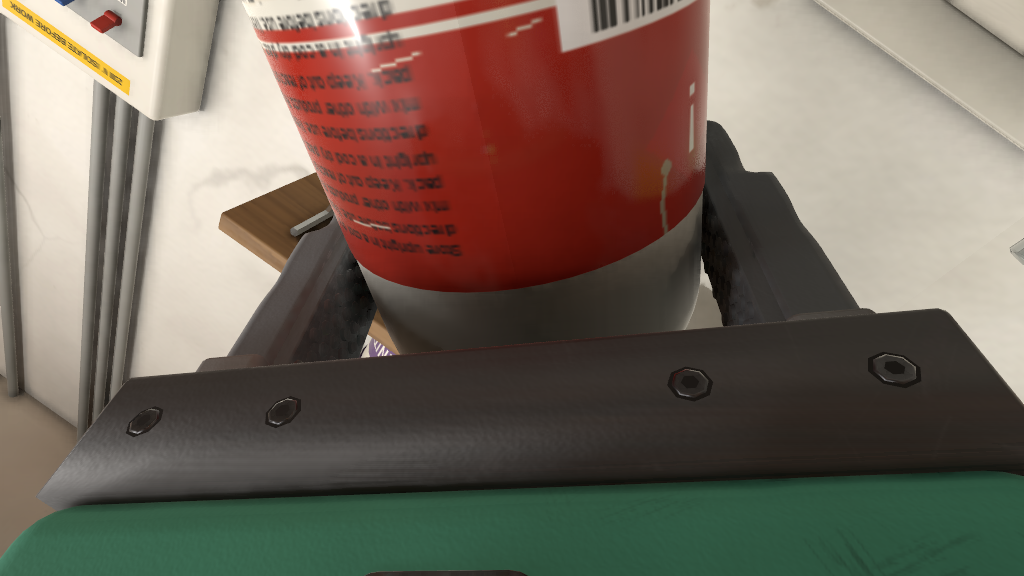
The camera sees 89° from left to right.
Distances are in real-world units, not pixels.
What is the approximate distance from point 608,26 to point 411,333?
67 millimetres

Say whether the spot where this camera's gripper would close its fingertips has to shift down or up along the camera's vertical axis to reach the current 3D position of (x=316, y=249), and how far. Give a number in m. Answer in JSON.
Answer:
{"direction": "down", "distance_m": 0.022}

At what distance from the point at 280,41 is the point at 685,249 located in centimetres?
7.8

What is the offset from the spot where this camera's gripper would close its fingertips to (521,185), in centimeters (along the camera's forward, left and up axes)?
(-7.2, 0.4, -1.6)

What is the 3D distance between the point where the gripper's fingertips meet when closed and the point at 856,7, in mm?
474

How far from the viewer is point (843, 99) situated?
0.504m

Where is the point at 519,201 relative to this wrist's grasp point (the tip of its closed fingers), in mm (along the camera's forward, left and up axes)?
(-70, 5, -18)

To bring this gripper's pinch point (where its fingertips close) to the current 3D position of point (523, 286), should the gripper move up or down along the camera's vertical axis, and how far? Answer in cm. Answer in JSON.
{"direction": "down", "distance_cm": 3.1}

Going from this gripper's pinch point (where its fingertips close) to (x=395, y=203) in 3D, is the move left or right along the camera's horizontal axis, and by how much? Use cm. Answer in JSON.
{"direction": "left", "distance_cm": 2.4}

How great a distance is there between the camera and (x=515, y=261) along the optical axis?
0.281 ft

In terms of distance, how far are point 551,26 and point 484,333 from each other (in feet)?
0.171

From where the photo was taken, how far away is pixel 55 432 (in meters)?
1.316

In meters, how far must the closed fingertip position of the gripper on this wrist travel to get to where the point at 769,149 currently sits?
0.486

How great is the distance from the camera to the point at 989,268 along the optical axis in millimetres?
530

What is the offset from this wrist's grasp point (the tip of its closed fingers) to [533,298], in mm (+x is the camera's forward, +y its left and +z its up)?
(-59, 2, -33)

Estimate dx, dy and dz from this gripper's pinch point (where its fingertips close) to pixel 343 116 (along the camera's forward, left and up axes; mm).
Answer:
(-72, 31, -6)

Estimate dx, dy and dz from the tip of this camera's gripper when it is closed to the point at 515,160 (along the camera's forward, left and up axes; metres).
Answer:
(-0.074, 0.005, -0.013)

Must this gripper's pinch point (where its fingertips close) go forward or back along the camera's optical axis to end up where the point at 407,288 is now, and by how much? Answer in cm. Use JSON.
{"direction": "back", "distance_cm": 5.2}

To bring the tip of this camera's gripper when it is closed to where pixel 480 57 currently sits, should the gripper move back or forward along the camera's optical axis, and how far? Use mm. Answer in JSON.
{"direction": "back", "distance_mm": 82}

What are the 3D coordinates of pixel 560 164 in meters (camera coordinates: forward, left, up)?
(0.077, -0.007, 0.018)
